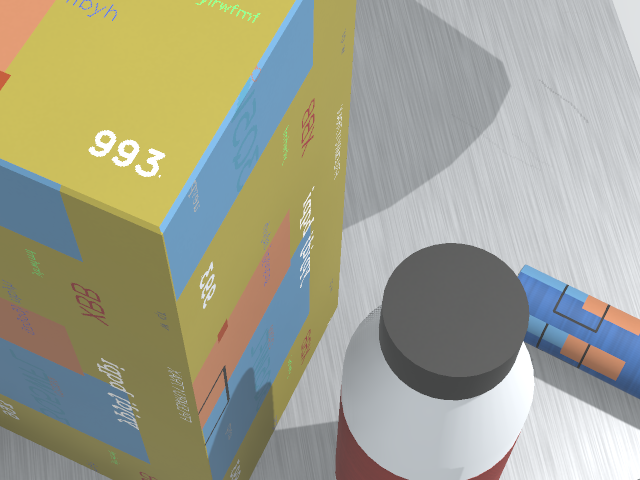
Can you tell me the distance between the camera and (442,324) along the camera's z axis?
0.259m

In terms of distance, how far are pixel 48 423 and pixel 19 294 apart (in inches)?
3.62

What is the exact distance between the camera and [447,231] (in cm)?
40.6

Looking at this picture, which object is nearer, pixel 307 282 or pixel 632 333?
pixel 307 282

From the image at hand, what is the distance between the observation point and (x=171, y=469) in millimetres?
326

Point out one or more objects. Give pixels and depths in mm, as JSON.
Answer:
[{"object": "bottle", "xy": [437, 372], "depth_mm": 254}]

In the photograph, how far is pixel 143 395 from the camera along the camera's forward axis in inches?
11.08

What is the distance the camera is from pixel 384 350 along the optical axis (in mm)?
267

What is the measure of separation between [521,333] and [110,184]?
9.5 cm

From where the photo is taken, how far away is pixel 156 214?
20.3cm

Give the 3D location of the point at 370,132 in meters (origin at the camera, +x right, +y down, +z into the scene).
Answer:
(0.017, -0.035, 0.423)

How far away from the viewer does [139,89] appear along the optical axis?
21.4 centimetres

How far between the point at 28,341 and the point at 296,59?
97mm

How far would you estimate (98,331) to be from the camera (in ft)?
0.845

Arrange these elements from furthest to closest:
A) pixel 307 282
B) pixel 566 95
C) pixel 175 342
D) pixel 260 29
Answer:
pixel 566 95, pixel 307 282, pixel 175 342, pixel 260 29

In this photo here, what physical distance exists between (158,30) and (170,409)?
95 mm

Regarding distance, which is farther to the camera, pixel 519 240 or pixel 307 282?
pixel 519 240

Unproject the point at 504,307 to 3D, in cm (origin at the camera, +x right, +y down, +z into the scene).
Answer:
(3.8, 1.4, 26.1)
